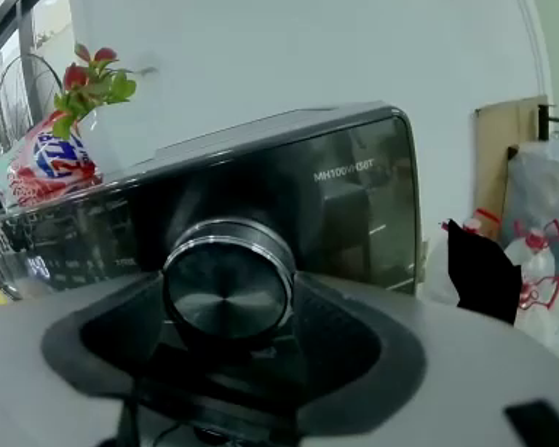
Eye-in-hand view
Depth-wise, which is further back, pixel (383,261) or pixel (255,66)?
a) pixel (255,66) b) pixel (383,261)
a)
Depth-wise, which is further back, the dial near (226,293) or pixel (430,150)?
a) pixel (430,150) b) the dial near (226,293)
a)
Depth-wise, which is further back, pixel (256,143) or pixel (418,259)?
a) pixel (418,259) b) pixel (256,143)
a)
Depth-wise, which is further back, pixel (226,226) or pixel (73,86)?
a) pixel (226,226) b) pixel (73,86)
b)
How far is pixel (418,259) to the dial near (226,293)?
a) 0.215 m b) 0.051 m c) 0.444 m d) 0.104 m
d)
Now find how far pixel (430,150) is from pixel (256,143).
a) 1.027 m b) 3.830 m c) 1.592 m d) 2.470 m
a)
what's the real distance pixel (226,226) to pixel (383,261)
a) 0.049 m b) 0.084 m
b)
